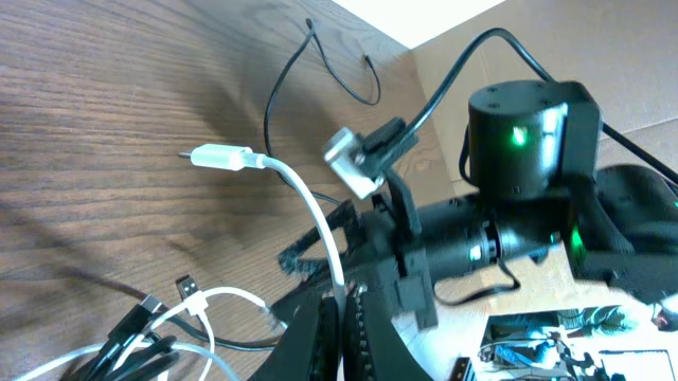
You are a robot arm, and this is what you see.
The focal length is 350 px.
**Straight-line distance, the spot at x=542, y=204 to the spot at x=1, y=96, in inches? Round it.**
approximately 14 inches

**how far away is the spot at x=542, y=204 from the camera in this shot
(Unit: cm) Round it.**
approximately 24 centimeters

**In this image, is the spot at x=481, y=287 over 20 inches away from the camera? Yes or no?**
yes

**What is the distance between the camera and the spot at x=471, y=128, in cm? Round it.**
approximately 22 centimeters

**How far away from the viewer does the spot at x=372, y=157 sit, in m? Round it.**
approximately 0.22 meters

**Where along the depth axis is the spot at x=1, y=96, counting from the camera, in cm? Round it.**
approximately 20 centimeters

